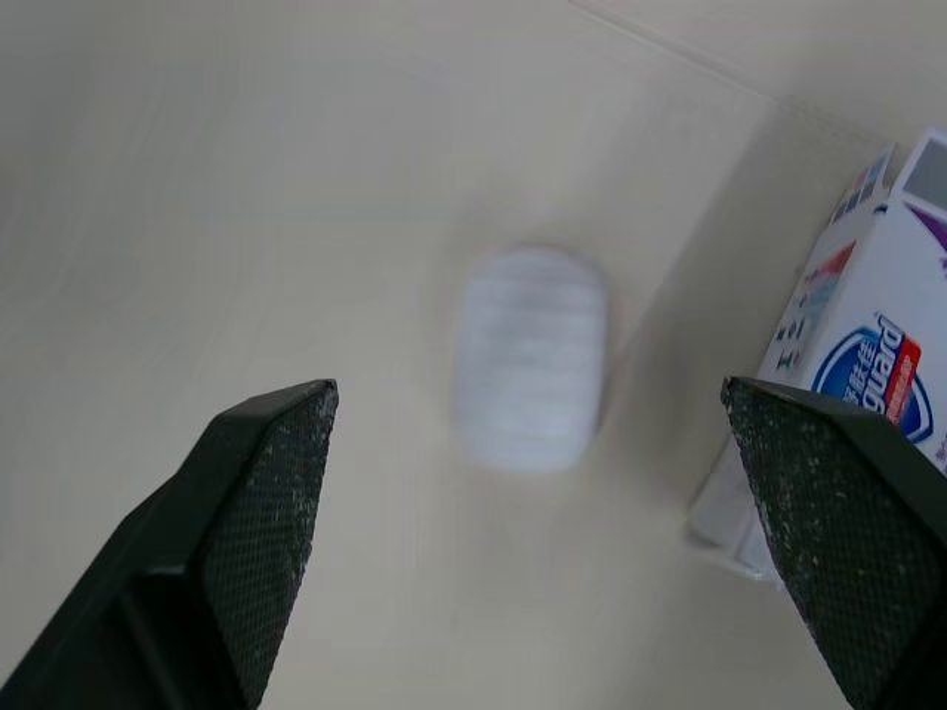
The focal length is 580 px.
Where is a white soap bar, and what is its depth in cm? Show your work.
Location: (530, 355)
Endpoints: (518, 470), (543, 247)
Size in pixels = sqrt((543 - 518)^2 + (470 - 247)^2) = 224 px
Physical size ≈ 6.1 cm
Distance = focal length * physical size / size in pixels = 580 * 6.1 / 224 = 15.8 cm
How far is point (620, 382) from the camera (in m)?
0.148
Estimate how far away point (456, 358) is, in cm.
15.9
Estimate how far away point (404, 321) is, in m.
0.163
